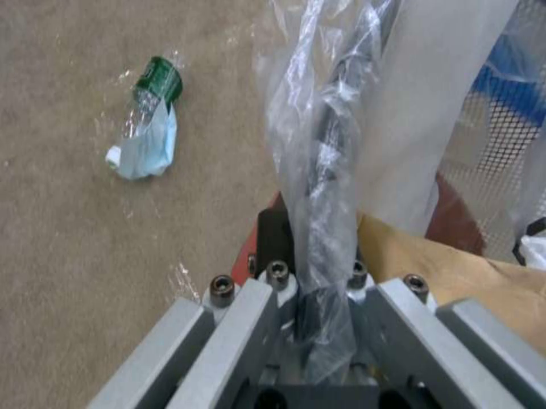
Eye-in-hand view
- How far into the scene is the crushed bottle at (146, 128), counting from the camera?
- 38.2 cm
- Find out if the spot at pixel (152, 193) is farther than 20 cm from the camera
- yes
- distance from camera to the spot at pixel (234, 146)?
- 49.7 cm
- How far does the camera sit from the spot at pixel (181, 160)?
- 46.4 cm
- Depth to the spot at pixel (140, 49), please.
- 51.5 cm
- I want the one farther from the camera, the spot at pixel (189, 44) or the spot at pixel (166, 99).
- the spot at pixel (189, 44)
- Camera distance of the spot at pixel (172, 36)?
- 54.3 cm
